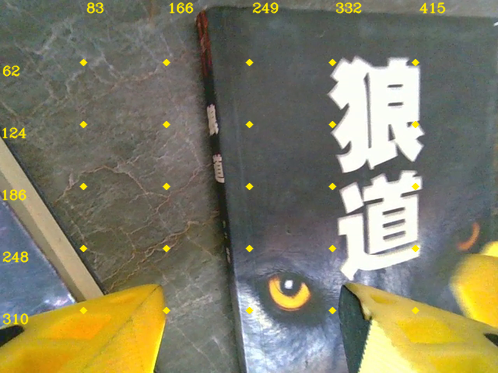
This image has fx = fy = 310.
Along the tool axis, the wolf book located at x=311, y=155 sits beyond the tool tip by 46 millimetres.
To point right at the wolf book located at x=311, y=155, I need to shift 24 millimetres to the right and 30 millimetres up.
